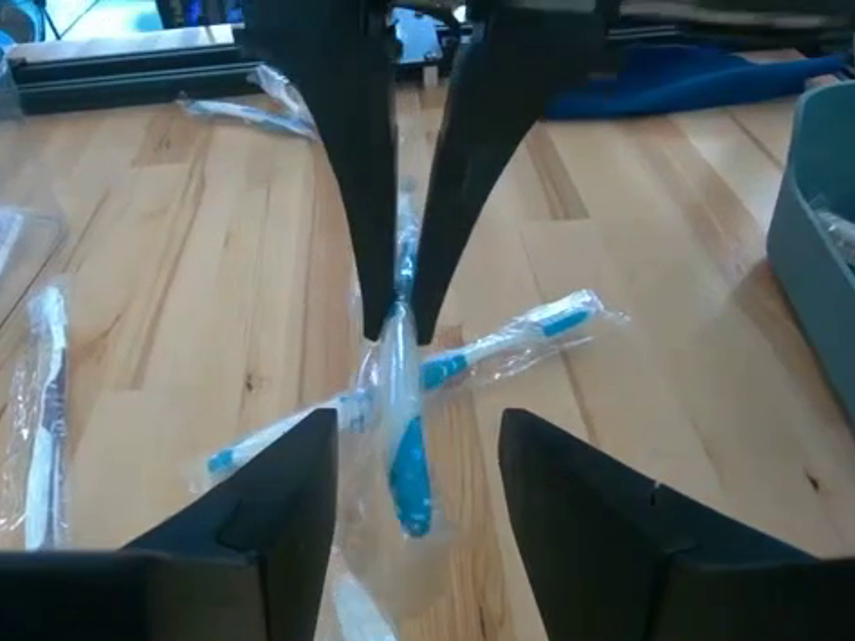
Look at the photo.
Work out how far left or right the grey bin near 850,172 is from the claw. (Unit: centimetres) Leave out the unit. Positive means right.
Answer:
22.6
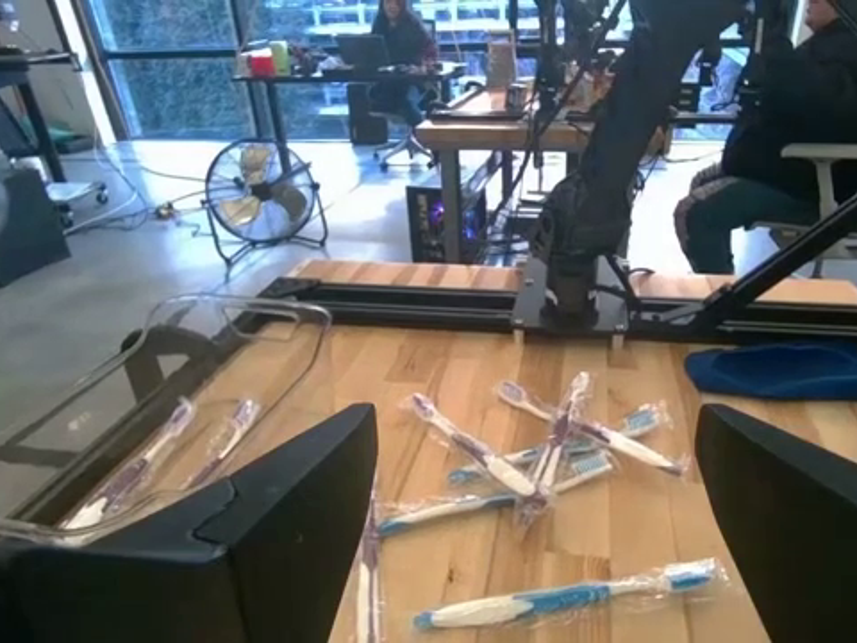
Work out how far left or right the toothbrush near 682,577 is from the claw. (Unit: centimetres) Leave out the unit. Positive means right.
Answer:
10.7
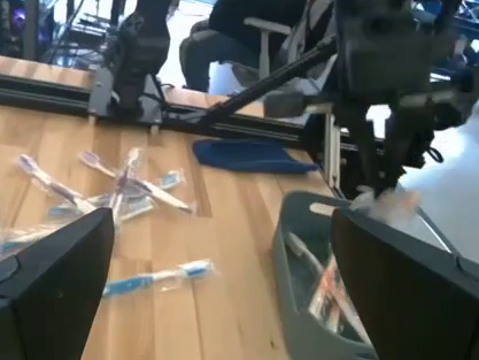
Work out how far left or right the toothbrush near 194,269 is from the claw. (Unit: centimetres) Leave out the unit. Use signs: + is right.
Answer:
-1.2
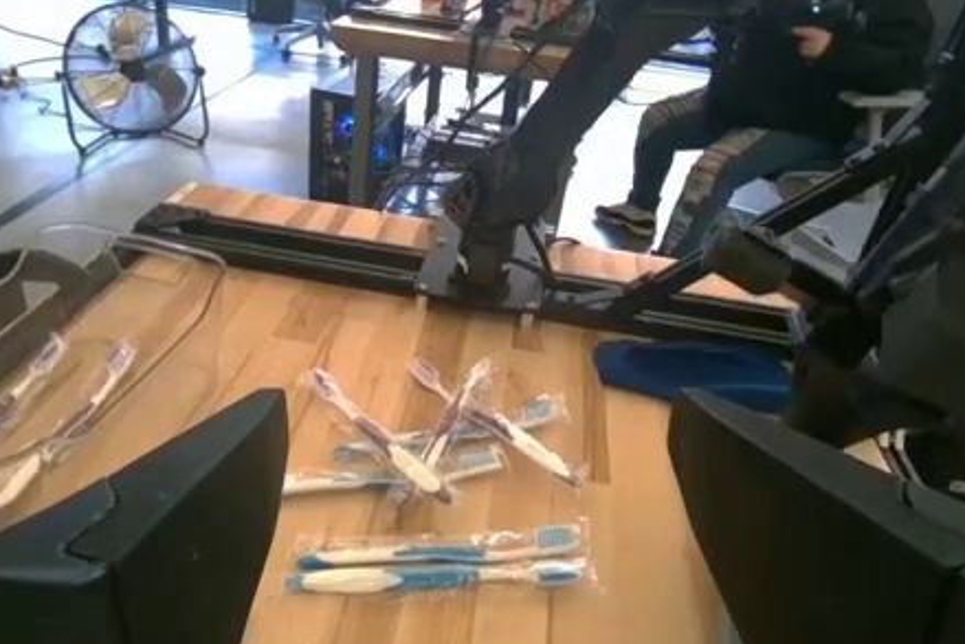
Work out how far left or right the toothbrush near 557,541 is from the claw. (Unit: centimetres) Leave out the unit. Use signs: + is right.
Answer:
7.7
